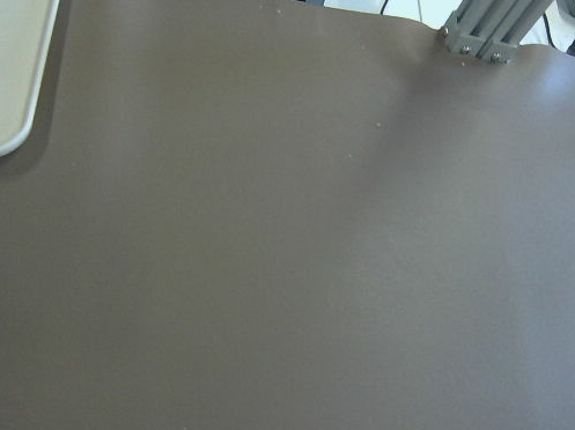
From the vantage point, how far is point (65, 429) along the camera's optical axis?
11.95 inches

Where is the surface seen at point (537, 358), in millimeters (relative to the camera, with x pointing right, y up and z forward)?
(185, -107, 392)

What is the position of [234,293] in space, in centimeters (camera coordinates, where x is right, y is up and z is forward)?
(-3.6, -5.3, 36.3)

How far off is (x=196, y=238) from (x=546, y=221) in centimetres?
29.5

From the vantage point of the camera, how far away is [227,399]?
33.0 centimetres

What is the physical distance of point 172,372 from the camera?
330mm

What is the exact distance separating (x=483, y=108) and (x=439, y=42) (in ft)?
0.263

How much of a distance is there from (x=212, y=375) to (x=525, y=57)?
0.439 metres

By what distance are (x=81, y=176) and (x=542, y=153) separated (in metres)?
0.392

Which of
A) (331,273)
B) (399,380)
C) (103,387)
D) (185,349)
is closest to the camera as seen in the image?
(103,387)

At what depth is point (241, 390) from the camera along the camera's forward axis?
0.335 metres

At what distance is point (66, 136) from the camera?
388 mm

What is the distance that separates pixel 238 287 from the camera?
365mm

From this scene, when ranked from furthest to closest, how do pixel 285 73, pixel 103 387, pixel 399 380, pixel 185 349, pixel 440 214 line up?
pixel 285 73 → pixel 440 214 → pixel 399 380 → pixel 185 349 → pixel 103 387

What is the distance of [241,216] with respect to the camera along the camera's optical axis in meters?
0.391

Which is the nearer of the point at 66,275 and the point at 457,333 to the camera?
the point at 66,275

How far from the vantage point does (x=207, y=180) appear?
39.8 centimetres

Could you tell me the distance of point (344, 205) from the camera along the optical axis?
1.361ft

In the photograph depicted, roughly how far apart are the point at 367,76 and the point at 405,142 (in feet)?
0.237

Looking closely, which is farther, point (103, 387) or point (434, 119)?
point (434, 119)

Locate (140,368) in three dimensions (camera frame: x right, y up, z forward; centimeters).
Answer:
(-9.0, -9.4, 32.7)

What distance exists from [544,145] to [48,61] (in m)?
0.428

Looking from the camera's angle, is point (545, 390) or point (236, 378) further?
point (545, 390)
